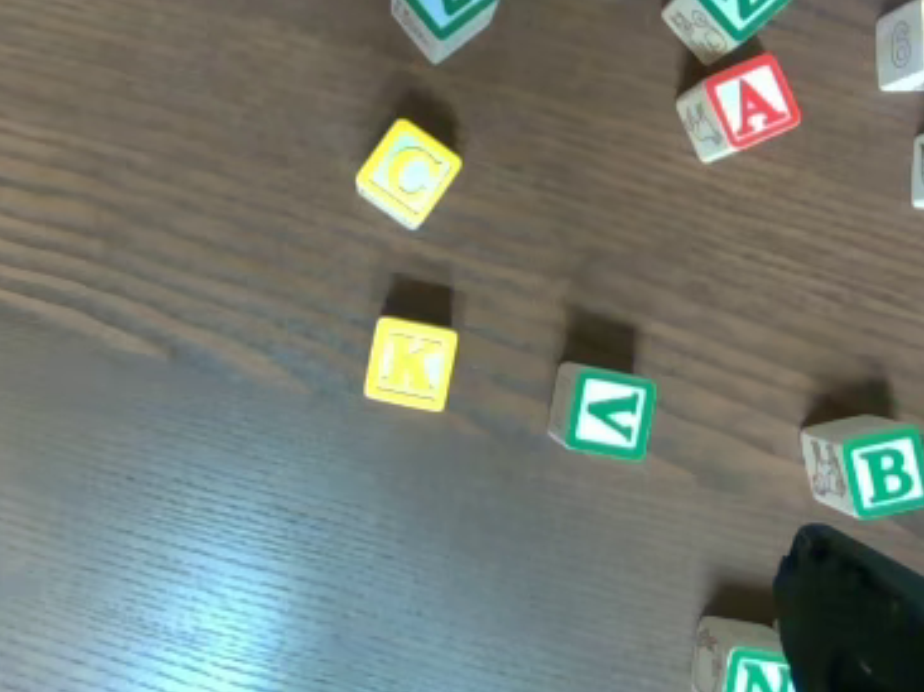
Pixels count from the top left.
Side to side, the width of the yellow-faced cube located at (410, 170) is about 1.2 inches.
